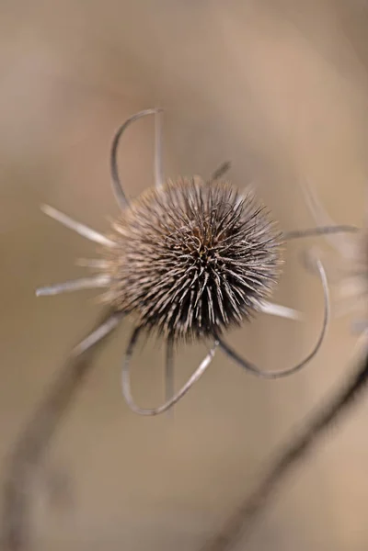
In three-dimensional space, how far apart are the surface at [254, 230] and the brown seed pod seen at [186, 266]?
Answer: 0.7 in
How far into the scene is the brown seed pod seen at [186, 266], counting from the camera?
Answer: 6.9 in
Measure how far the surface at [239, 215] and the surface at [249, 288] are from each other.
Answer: 0.7 in
